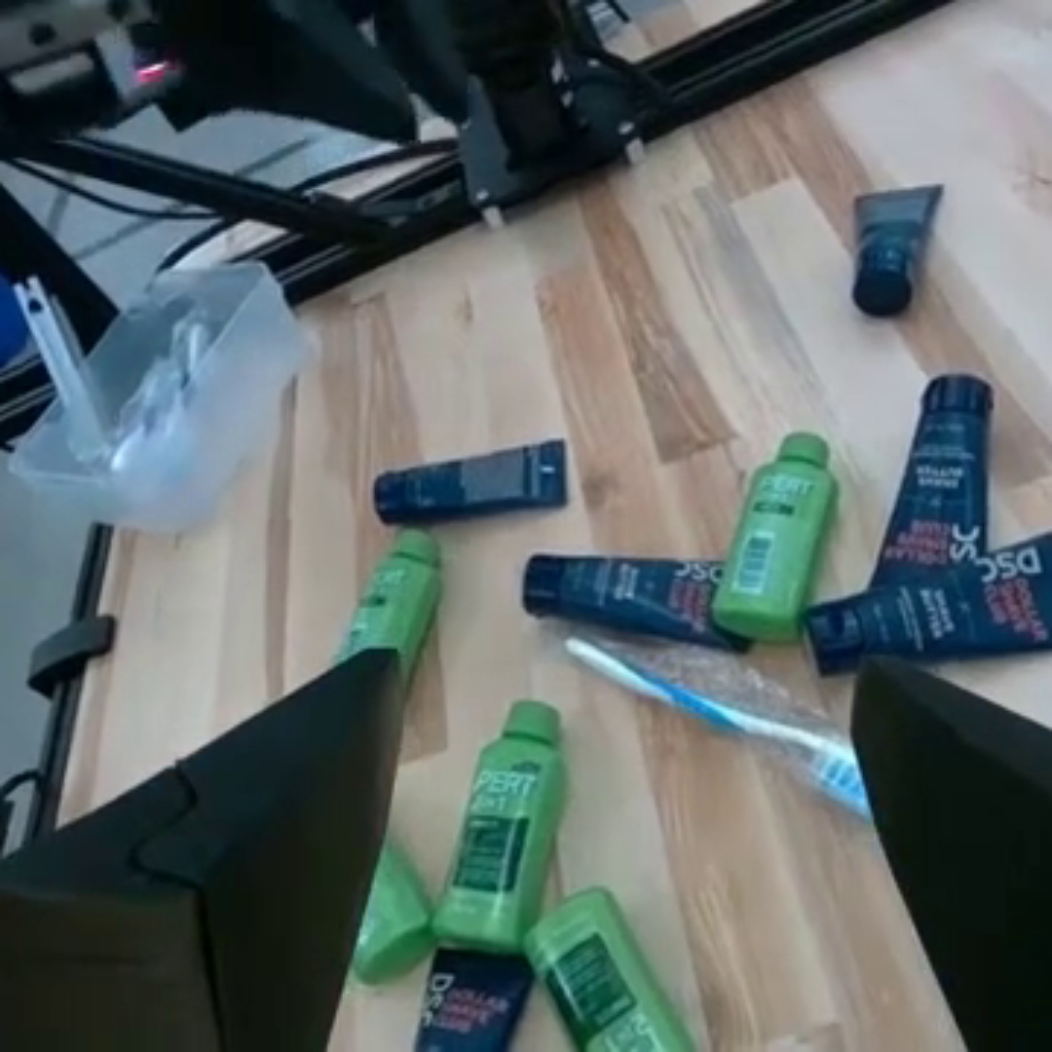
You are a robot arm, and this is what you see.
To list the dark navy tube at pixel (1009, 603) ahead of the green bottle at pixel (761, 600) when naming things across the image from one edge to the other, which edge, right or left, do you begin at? right
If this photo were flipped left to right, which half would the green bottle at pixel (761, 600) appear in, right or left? left
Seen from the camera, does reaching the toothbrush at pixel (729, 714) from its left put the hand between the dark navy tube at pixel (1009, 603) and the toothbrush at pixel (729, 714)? no
